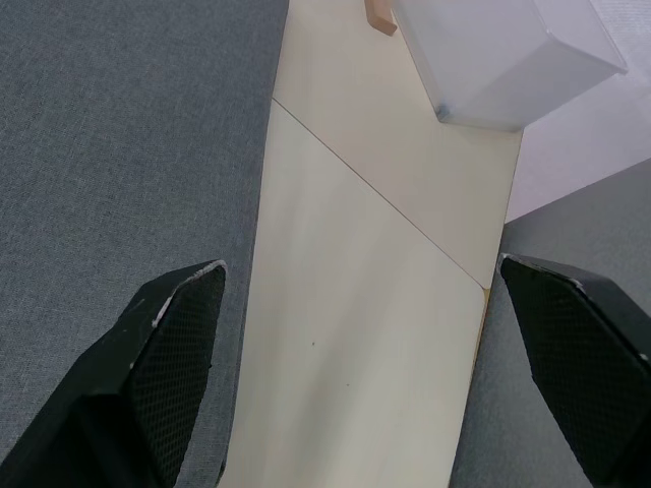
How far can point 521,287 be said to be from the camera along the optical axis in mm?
96

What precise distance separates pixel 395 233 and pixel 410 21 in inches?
10.56

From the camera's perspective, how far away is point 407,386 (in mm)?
282

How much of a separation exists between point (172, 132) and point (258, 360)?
133 millimetres

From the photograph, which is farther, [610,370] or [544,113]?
[544,113]

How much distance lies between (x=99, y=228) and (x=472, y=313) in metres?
0.30

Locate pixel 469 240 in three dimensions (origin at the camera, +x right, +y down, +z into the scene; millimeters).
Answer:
(138, -1, 392)

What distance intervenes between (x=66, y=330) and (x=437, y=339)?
252mm

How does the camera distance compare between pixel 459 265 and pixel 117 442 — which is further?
pixel 459 265

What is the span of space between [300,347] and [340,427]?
0.05 meters

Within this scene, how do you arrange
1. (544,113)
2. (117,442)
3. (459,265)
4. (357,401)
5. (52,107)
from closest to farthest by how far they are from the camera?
(117,442)
(52,107)
(357,401)
(459,265)
(544,113)

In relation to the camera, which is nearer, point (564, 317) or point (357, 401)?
point (564, 317)

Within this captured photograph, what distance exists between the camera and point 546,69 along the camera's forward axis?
1.290 ft

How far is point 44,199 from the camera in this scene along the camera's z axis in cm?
16.6

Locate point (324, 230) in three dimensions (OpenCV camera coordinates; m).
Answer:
(-0.002, -0.008, 0.291)

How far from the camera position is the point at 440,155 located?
416 millimetres

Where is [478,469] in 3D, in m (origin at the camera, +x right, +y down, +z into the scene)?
(0.116, 0.175, 0.308)

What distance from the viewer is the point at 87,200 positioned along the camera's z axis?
0.18m

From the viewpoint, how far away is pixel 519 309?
0.10m

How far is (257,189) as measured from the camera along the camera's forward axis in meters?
0.24

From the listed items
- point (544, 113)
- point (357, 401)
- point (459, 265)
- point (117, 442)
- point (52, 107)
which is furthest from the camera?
point (544, 113)

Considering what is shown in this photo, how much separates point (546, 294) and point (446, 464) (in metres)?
0.24

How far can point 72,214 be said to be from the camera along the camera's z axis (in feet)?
0.56
